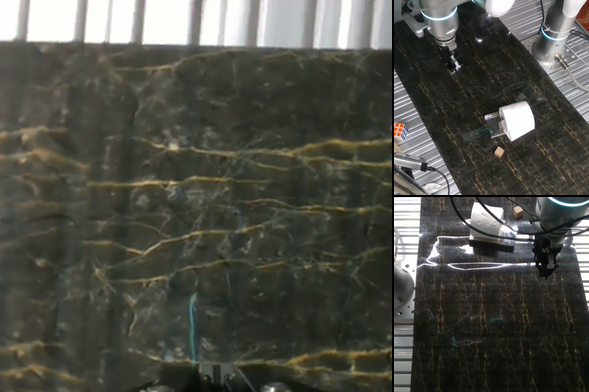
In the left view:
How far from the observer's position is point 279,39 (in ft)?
1.421

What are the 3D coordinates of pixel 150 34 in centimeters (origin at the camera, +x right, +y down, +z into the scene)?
(-3.2, -11.4, 43.7)

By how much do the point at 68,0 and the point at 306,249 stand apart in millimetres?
243

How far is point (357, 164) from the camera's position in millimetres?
425

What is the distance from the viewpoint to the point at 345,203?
425 mm

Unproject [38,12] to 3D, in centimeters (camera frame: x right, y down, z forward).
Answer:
(-11.1, -12.9, 44.1)

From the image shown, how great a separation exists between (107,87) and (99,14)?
0.172 feet

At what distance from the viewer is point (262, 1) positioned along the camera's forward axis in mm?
434

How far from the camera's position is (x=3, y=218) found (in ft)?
1.429

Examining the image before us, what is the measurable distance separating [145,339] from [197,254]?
0.070m

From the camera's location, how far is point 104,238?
43.2cm

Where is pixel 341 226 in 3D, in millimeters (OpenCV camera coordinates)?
(102, 21, 425)

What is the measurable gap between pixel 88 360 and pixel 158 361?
0.161 feet

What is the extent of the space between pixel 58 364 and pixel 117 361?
0.133ft

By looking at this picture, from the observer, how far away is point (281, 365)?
42.5 cm

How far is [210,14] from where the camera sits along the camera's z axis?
1.430ft

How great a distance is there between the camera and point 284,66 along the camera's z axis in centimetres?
43.0

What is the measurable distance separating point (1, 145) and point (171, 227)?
131mm
